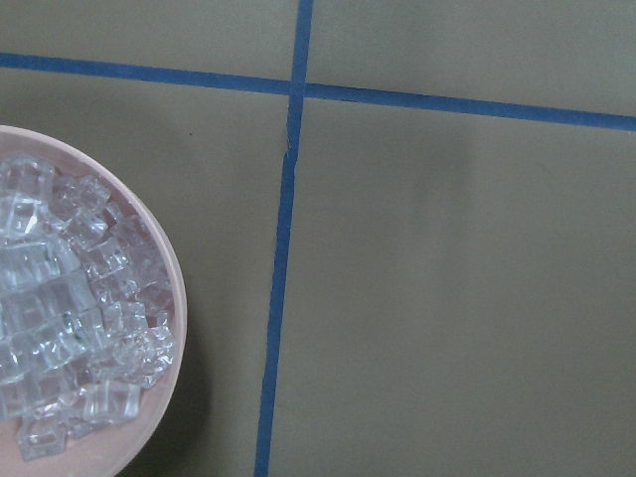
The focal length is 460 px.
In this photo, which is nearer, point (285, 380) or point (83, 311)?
point (83, 311)

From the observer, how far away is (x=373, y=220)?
33.2cm

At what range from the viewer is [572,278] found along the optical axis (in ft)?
1.109

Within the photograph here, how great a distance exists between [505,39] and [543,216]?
0.130m

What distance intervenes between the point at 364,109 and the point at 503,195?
0.118m

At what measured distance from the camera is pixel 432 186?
332mm

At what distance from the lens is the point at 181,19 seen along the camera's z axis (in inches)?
12.67

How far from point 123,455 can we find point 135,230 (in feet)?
0.422

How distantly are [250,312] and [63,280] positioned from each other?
12.2cm

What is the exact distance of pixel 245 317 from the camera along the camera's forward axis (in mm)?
332

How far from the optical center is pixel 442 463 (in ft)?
1.118

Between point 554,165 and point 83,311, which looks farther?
point 554,165

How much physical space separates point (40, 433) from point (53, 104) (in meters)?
0.217

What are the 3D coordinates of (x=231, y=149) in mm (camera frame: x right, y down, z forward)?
(-63, -62, 326)

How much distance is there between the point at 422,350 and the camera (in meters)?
0.337

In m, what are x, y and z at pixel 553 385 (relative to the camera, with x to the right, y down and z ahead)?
(0.174, 0.110, 0.341)

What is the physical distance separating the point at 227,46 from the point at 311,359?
231 mm

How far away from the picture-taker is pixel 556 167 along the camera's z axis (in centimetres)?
33.4

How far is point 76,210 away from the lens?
27.5 centimetres

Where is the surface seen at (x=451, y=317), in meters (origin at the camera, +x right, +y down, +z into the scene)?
(0.097, 0.059, 0.336)
